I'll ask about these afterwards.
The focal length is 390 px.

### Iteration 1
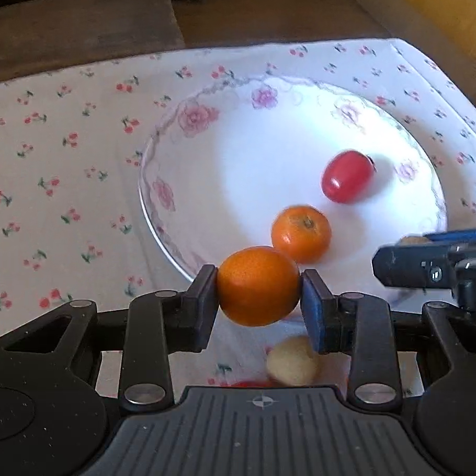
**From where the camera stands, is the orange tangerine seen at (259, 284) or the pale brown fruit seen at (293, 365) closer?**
the orange tangerine


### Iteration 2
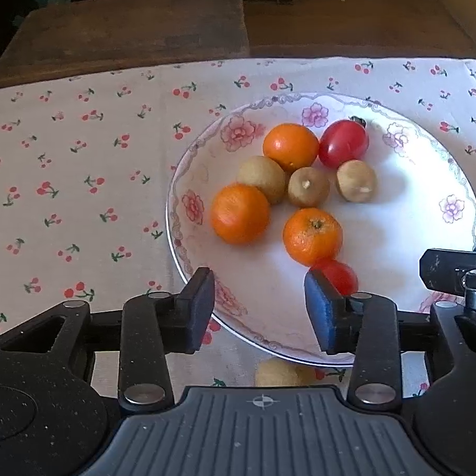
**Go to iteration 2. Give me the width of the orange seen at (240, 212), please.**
3.5cm

